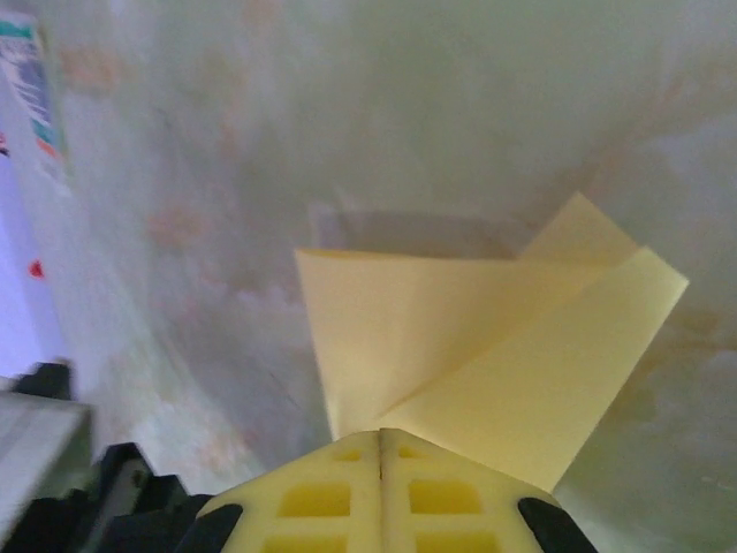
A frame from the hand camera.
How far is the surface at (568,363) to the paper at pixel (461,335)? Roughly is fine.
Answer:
2 centimetres.
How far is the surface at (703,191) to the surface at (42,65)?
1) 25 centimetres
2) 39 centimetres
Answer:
2
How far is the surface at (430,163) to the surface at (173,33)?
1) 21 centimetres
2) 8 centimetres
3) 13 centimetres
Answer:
3
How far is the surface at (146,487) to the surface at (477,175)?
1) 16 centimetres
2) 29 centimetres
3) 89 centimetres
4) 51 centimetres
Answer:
1
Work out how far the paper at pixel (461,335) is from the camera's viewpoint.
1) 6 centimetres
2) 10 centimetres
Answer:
2
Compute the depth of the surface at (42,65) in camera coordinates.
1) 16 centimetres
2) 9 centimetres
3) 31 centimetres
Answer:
3
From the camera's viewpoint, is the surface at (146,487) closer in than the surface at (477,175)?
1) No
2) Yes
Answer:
1
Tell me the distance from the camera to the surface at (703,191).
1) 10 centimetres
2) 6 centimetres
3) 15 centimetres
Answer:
2
